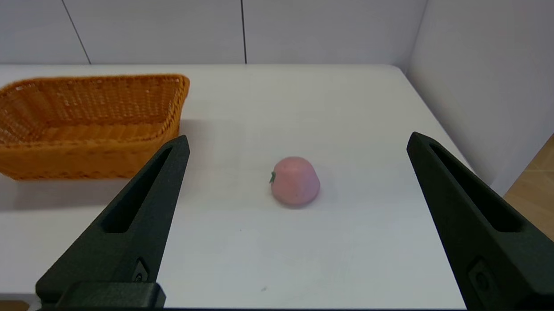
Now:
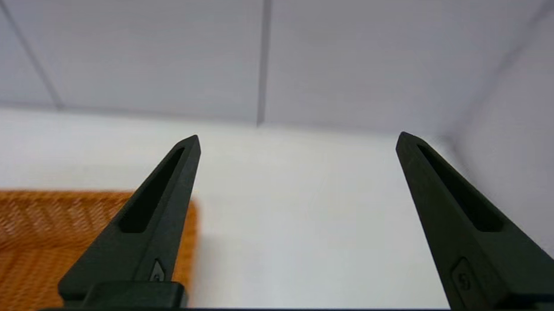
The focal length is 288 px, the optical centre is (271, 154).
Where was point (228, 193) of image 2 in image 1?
[214, 96]
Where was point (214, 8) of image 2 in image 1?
out of view
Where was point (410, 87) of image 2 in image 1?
[358, 13]
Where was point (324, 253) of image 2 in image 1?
[286, 120]
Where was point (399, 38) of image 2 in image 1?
out of view
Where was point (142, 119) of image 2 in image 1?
[150, 65]
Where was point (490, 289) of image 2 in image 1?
on the gripper
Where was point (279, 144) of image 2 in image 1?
[258, 71]
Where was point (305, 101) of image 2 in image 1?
[276, 35]
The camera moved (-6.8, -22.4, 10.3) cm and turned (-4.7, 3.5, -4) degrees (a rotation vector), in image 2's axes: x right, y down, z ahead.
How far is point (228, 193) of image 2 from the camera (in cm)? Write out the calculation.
Same point in image 1: (214, 96)
Lens distortion: small
Corrected for the turn = (214, 96) rotated by (4.7, -3.5, 4) degrees = (199, 65)
Shift in y = 65 - 193 = -128 px
Pixels from centre = 65 - 154 = -89 px
Depth = (focal length * move down - pixels from centre * move ahead) / shift = (288 * (-22.4) - (-89) * 10.3) / (-128) = (-6451.2 - (-916.7)) / (-128) = -5534.5 / (-128) = 43.2 cm
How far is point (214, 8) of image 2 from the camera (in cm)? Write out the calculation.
Same point in image 1: out of view, so can't triangulate
Depth: about 41.2 cm
